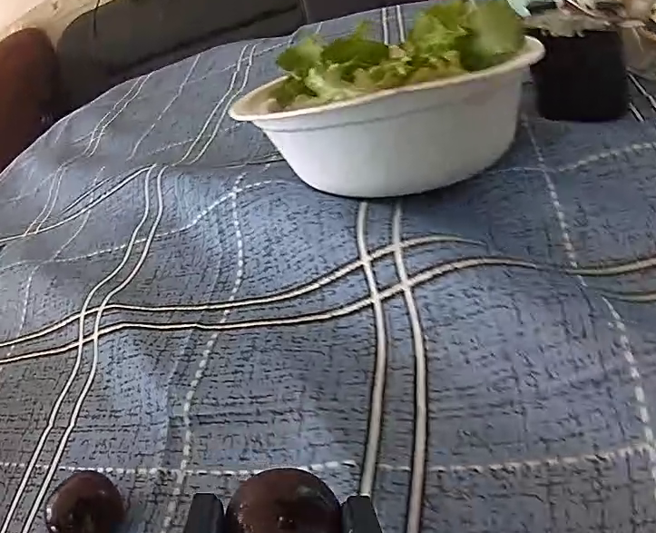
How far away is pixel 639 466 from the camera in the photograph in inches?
5.12

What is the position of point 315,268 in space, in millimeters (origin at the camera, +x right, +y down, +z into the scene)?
(-5, 1, 235)

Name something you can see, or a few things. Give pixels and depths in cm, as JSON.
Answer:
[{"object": "black cup", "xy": [581, 72], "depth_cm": 26.0}]

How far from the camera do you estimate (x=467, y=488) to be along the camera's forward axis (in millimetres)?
146

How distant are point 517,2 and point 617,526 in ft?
0.97

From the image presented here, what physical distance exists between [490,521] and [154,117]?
0.50 metres

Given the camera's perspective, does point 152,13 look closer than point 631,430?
No

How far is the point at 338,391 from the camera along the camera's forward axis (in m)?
0.19

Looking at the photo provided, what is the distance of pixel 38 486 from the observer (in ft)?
0.65

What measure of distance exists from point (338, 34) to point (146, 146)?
0.22 meters

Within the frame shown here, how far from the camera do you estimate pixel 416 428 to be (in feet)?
0.56

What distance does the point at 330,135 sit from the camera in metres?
0.22

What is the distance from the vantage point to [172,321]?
245 millimetres

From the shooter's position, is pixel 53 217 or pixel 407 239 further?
pixel 53 217

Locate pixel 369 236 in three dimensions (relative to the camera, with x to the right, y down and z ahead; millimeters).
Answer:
(16, -12, 218)

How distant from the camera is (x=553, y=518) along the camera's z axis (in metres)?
0.13

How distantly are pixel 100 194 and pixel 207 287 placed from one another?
0.19 metres

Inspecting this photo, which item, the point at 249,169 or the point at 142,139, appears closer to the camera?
the point at 249,169
